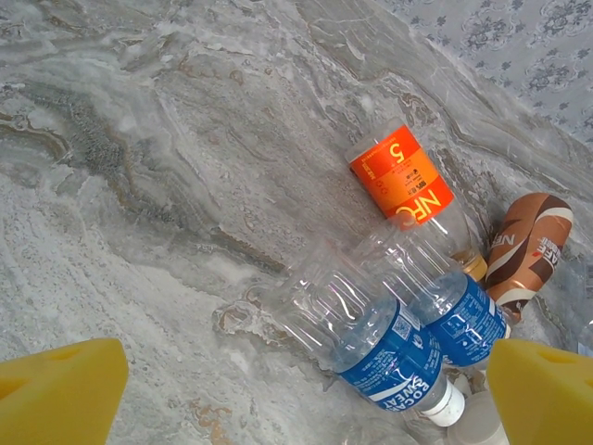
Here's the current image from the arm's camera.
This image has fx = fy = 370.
- Suppose the brown bottle near (528, 245) is dragged straight away from the blue-labelled bottle near (404, 260). Which way does it move in the camera's view, left or right?
- Right
- If a tool must reach the blue-labelled bottle near (404, 260) from the side not facing the brown bottle near (528, 245), is that left or right, from the camera's view?
- Left
